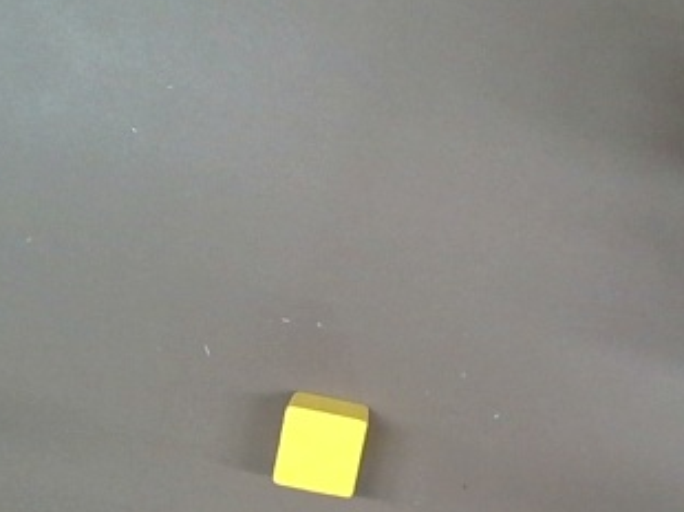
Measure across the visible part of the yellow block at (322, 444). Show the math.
Actual size ≈ 4.9 cm
Opposite edges: (280, 436), (360, 452)
Size in the image = √((360 − 280)² + (452 − 436)²) = 82 px
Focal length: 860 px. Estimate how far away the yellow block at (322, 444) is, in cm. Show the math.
Distance = focal length × actual size ÷ size in the image = 860 × 4.9 ÷ 82 = 51.4 cm
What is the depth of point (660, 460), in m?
0.58
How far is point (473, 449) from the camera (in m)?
0.57
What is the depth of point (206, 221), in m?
0.54
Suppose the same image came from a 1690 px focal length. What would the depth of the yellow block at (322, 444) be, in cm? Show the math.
Distance = focal length × actual size ÷ size in the image = 1690 × 4.9 ÷ 82 = 101.0 cm
